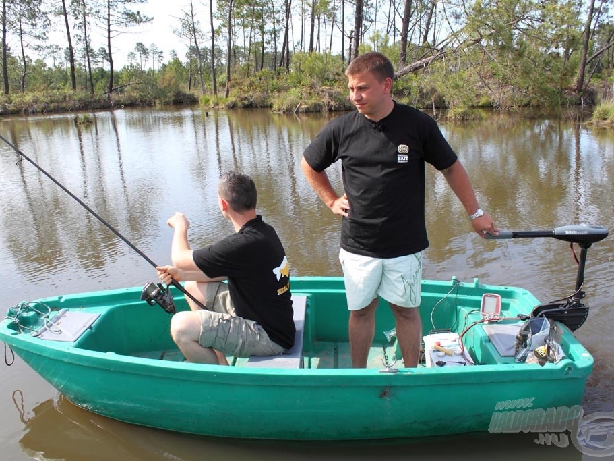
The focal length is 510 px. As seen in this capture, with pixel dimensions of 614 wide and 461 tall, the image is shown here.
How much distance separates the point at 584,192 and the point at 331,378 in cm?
640

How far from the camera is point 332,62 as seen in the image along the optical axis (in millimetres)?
25210

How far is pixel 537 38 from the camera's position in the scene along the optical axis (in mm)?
13647

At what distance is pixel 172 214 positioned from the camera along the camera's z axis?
7.16 m

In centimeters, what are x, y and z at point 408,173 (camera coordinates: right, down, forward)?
(50, -28, 254)

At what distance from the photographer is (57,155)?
12.0m

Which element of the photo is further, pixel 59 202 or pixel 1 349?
pixel 59 202

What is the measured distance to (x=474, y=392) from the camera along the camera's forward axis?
2.55m

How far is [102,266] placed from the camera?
212 inches

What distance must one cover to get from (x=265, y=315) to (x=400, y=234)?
0.84 metres

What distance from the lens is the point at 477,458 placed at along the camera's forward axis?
2.70 meters

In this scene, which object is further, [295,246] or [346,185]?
[295,246]

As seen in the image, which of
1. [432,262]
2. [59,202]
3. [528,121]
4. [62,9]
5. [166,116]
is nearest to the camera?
[432,262]

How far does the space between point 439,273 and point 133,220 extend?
4.17 metres

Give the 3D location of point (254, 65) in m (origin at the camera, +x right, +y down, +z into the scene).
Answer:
(-5.02, -15.76, 48.48)

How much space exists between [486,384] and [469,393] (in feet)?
0.34

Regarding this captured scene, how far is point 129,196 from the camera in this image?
809cm

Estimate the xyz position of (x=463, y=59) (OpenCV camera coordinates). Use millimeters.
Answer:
(4314, -4709, 14173)

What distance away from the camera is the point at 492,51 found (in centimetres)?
1356

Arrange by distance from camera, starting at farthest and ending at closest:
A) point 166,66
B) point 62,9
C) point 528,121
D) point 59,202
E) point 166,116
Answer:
1. point 166,66
2. point 62,9
3. point 166,116
4. point 528,121
5. point 59,202

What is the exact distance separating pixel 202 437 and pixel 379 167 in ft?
5.98

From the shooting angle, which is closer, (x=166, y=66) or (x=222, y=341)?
(x=222, y=341)

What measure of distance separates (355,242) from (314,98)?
67.5 ft
